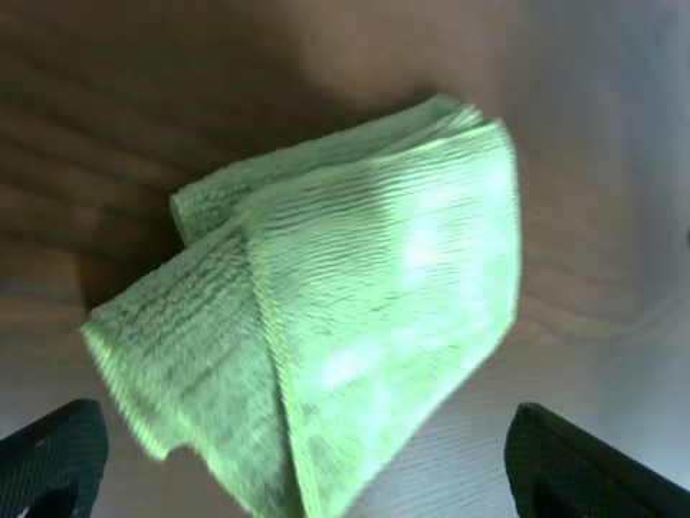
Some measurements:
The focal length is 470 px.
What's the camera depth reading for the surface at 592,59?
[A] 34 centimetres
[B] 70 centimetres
A
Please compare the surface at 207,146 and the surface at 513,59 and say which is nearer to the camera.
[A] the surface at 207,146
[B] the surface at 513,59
A
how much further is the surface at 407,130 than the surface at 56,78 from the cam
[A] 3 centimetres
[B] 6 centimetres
B
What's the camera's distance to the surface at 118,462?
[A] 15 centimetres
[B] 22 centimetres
A
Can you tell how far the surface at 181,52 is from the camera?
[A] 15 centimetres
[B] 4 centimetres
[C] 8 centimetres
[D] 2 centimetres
A
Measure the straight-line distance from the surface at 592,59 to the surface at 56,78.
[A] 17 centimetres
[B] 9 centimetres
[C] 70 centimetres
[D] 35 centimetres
D
